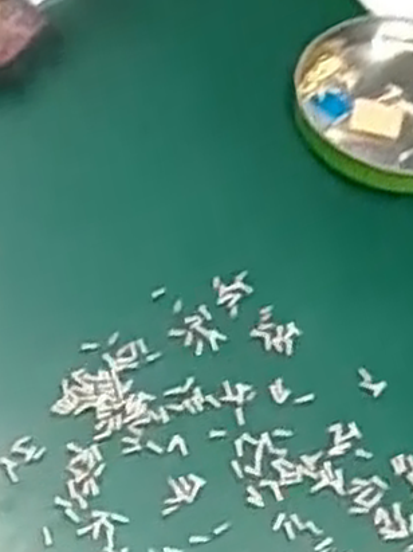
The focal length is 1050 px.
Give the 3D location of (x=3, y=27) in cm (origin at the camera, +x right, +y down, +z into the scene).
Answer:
(-6.4, -7.8, 33.6)

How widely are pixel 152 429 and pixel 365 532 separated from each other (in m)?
0.058

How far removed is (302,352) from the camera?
284 mm

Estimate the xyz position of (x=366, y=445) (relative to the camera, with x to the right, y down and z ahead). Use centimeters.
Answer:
(4.0, 4.3, 26.8)

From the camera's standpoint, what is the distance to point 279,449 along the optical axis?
0.265 metres

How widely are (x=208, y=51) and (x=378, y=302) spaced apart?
0.101 m

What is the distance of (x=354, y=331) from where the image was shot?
29.1 centimetres

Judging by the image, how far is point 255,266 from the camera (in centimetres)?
29.8

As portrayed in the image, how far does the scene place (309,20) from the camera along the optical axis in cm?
35.5

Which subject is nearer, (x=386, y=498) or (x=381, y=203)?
(x=386, y=498)

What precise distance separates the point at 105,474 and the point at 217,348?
0.158ft

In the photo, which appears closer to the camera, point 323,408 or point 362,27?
point 323,408

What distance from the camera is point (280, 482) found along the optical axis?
0.261m

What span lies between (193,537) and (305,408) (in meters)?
0.047

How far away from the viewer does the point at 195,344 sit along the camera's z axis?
0.924ft

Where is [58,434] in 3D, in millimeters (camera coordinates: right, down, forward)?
(-37, 40, 262)

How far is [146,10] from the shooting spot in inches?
13.61

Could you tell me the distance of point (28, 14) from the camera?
1.110 ft

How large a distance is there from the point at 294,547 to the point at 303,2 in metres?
0.188

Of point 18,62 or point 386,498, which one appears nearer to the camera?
point 386,498

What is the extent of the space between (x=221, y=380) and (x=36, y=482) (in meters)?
0.056
